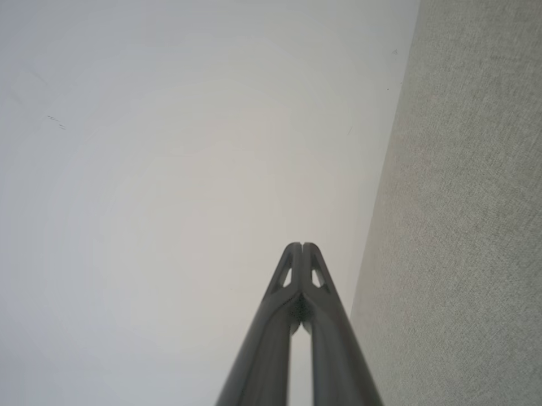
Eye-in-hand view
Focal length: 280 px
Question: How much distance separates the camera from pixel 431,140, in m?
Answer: 0.232m.

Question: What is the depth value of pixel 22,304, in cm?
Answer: 67.7cm.

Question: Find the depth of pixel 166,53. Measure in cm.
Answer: 48.2cm.

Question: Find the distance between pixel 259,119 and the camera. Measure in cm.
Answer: 52.3cm.

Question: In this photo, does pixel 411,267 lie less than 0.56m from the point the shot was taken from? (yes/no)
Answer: Yes.

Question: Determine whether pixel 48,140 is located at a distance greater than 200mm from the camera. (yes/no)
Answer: Yes.

